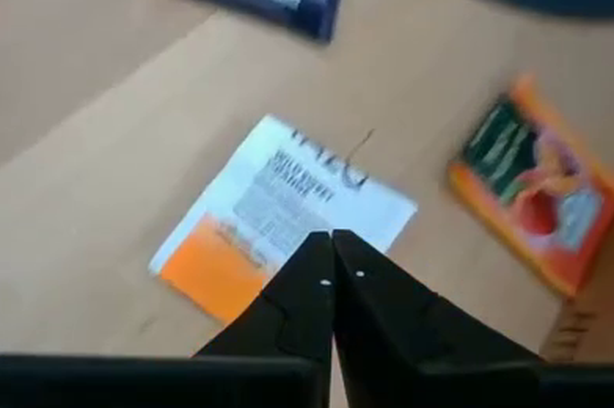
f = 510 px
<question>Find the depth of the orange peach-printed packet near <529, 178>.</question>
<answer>0.213m</answer>
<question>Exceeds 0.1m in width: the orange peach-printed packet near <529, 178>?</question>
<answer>no</answer>
